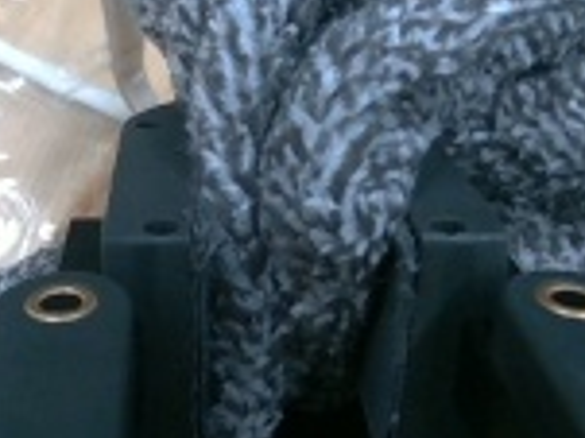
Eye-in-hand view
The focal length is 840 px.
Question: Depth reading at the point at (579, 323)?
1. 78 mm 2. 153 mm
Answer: 1

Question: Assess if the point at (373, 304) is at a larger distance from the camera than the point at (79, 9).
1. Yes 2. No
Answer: 2

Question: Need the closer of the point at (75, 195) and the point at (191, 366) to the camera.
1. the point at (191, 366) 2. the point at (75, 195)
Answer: 1

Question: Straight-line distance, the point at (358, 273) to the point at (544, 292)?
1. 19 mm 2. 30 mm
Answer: 1

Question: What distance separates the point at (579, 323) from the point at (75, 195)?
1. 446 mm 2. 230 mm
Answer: 2

